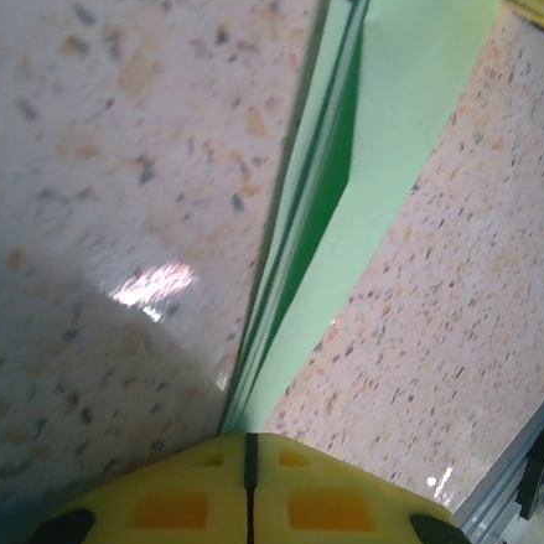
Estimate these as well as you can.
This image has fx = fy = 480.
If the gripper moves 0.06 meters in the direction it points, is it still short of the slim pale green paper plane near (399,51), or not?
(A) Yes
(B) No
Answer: (B) No
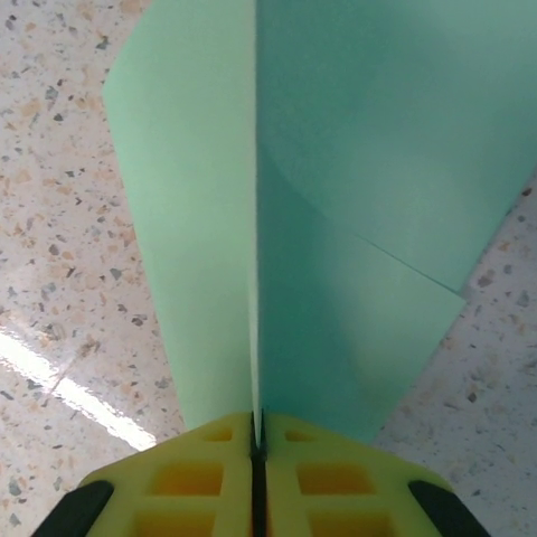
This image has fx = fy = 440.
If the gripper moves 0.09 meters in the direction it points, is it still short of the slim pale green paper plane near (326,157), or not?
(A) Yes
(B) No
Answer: (B) No
